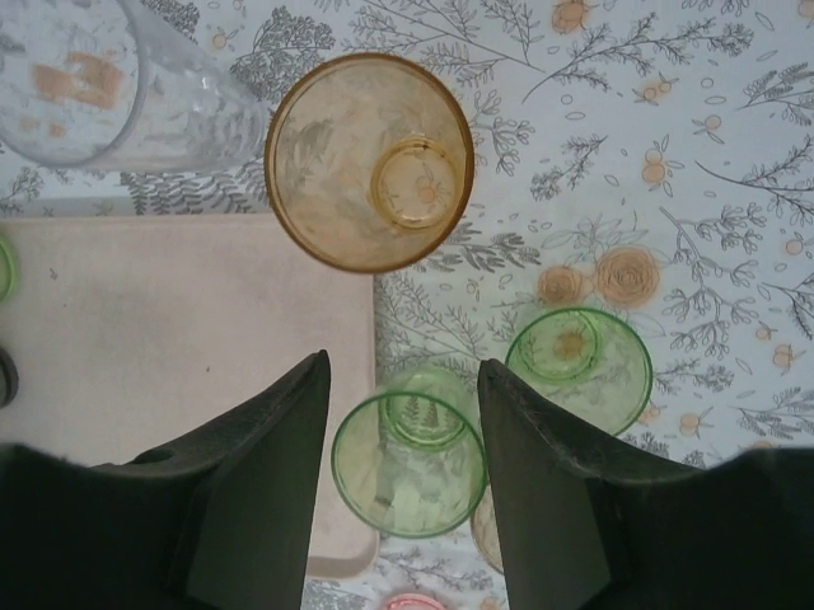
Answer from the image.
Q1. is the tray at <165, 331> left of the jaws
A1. yep

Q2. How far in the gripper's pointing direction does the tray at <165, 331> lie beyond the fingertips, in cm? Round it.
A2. 14 centimeters from the fingertips.

